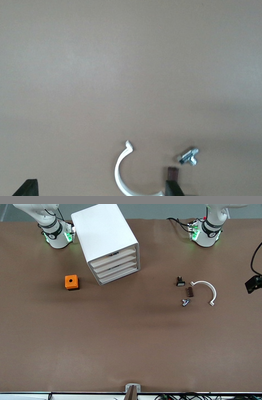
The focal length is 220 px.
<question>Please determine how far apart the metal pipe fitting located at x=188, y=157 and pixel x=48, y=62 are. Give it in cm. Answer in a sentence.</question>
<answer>My estimate is 47.1 cm.</answer>
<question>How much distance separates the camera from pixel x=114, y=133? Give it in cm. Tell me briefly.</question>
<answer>Looks like 60.7 cm.</answer>
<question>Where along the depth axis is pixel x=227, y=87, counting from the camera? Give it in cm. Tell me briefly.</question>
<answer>57.4 cm or so.</answer>
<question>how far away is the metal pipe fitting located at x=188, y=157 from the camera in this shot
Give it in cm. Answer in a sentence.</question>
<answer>Its depth is about 57.7 cm.</answer>
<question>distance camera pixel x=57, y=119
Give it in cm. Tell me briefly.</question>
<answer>Approximately 61.8 cm.</answer>
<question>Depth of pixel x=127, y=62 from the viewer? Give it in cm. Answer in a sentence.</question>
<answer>Pixel x=127, y=62 sits about 59.0 cm away.</answer>
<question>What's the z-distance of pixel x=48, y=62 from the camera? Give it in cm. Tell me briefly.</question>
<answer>60.9 cm, roughly.</answer>
